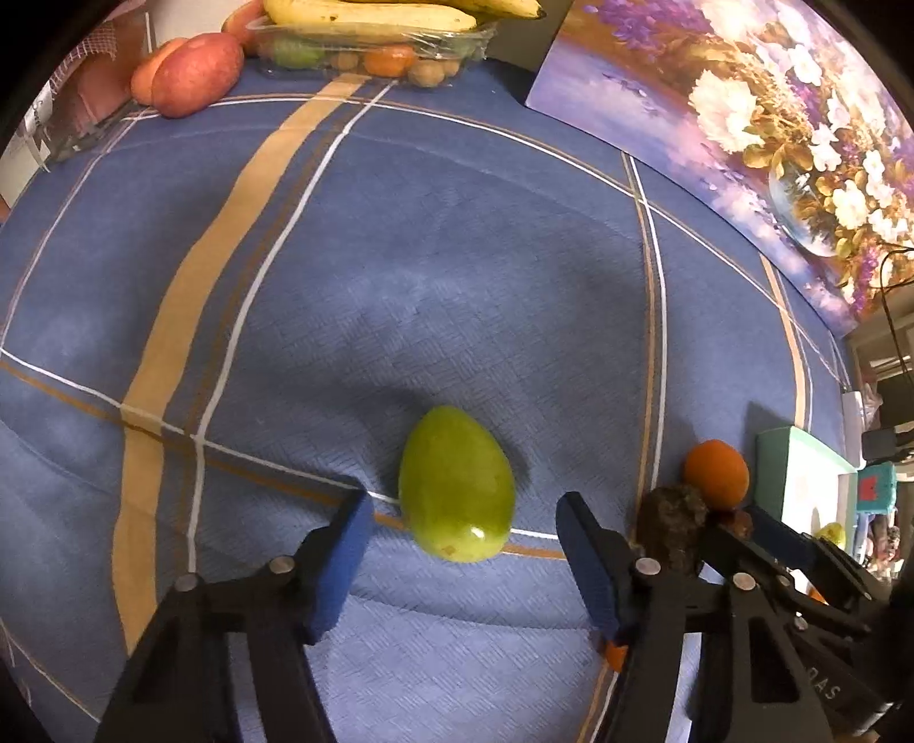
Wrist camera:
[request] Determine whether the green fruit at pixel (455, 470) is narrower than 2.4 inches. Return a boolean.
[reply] True
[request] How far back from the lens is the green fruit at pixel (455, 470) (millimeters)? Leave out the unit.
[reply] 99
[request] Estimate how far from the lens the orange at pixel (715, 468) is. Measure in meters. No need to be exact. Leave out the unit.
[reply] 0.13
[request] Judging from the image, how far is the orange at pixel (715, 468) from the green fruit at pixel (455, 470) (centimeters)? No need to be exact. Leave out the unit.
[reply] 12
